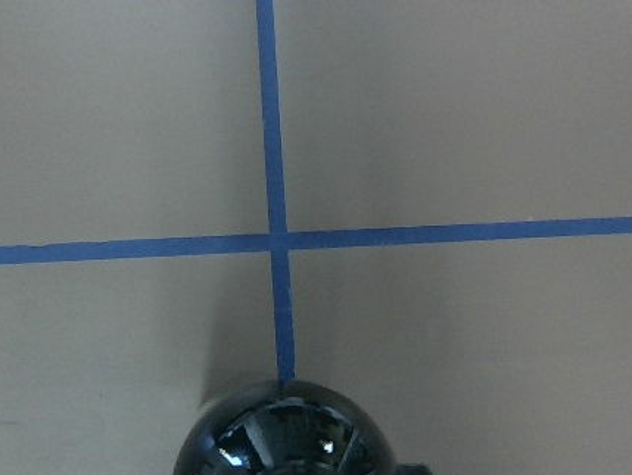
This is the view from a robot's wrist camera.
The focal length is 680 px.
**is the surface at 612,89 further away than 20 cm from cam**
yep

**How far does the camera sit from the surface at 495,164? Use a full sentence.**
Relative to the camera, the surface at 495,164 sits at a depth of 40.6 cm.

**Depth ordering question: the surface at 168,238 in front of the surface at 601,65 relative to the camera?**
yep

**Say the depth of the surface at 435,409. Use a full sentence.**
Looking through the camera, the surface at 435,409 is about 37.7 cm away.

**Give me the range from the camera to the surface at 534,393. Use a full sentence.**
In this image, the depth of the surface at 534,393 is roughly 38.9 cm.

**How far from the camera would you say the surface at 395,140 is? Use a full sentence.**
The estimated depth of the surface at 395,140 from the camera is 39.8 cm.

**What is the Euclidean distance between the surface at 534,393 and the surface at 395,140? Use a full sentence.**
The surface at 395,140 lies at a distance from the surface at 534,393 of about 16.2 cm.

